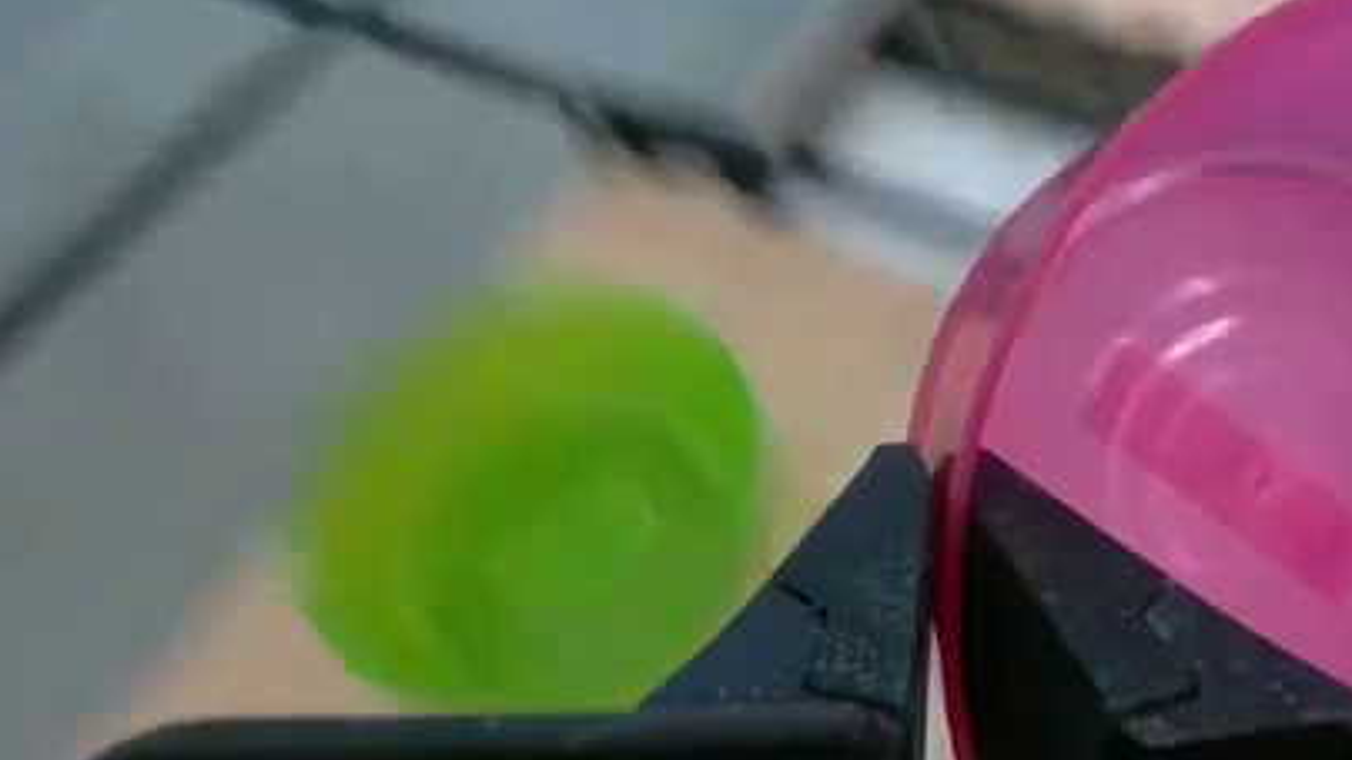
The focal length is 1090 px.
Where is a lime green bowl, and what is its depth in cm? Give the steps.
Pixel: (527, 530)
Edges: (318, 489), (756, 509)
Size in the image = √((756 - 318)² + (509 - 489)²) = 438 px
Actual size ≈ 11.6 cm
Depth = focal length × actual size / size in the image = 1090 × 11.6 / 438 = 28.9 cm
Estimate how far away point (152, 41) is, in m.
2.022
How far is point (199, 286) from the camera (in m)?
1.674
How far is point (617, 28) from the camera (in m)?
1.957
